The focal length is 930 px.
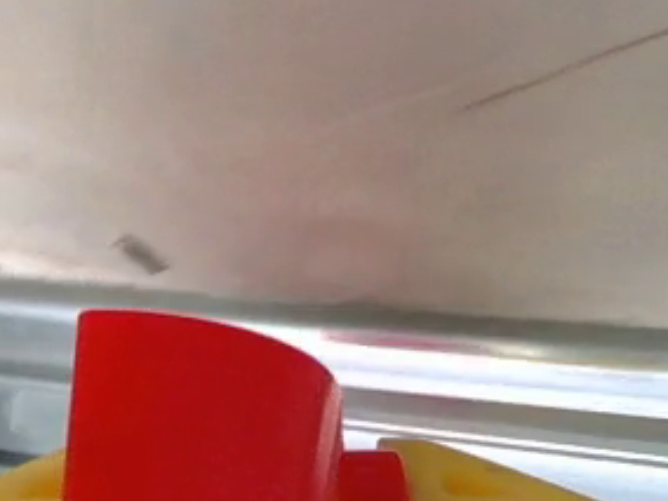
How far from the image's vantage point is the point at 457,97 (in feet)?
0.263

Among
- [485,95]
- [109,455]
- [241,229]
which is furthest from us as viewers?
[241,229]

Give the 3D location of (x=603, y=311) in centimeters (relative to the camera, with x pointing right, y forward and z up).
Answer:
(2.7, 9.7, -0.6)

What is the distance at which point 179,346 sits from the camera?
0.062 metres

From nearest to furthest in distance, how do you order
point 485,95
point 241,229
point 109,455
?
1. point 109,455
2. point 485,95
3. point 241,229

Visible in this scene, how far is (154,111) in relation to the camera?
0.293 ft

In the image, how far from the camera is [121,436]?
2.32 inches

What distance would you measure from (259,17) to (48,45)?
0.022 metres

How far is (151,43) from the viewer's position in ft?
0.272

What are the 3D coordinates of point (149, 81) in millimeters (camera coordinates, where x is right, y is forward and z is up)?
(-18, 86, 16)

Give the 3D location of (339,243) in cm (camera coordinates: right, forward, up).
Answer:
(0.0, 9.8, 0.1)

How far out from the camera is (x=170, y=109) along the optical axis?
89 millimetres

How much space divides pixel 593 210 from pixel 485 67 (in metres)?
0.019

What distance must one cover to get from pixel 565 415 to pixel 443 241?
0.097ft

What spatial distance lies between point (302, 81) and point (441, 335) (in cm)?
3.6

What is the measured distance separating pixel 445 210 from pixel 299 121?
0.055ft

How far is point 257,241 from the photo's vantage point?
101 millimetres

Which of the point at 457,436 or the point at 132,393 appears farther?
the point at 457,436

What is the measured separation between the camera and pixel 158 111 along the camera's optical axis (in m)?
0.089

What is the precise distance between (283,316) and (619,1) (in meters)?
0.055

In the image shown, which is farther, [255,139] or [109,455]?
[255,139]

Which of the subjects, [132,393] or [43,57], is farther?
[43,57]

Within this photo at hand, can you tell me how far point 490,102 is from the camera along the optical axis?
80 mm
